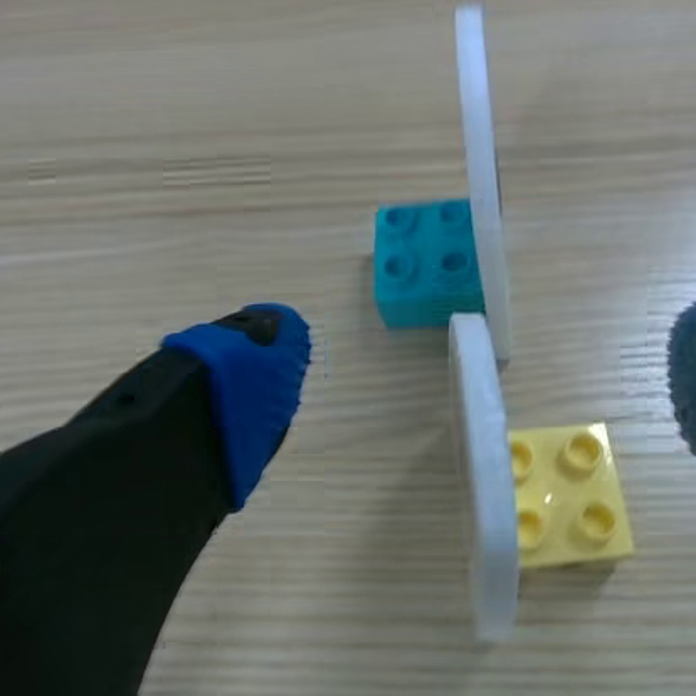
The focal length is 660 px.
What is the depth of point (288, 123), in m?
0.254
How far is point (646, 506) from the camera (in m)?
0.181
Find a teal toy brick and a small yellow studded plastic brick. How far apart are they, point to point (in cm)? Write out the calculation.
Teal toy brick: at (426, 271), depth ≈ 18.8 cm
Small yellow studded plastic brick: at (569, 493), depth ≈ 16.7 cm
Difference across the image ≈ 6.8 cm
Depth difference = 18.8 - 16.7 = 2.1 cm
Straight-line distance = sqrt(difference across the image^2 + depth difference^2) = sqrt(6.8^2 + 2.1^2) = 7.1 cm
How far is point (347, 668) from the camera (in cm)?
17.0
